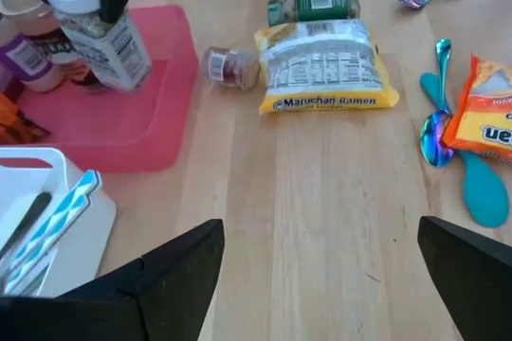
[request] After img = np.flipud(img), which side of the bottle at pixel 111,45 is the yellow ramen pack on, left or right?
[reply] right
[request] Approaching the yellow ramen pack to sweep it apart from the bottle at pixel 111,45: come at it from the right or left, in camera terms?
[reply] left
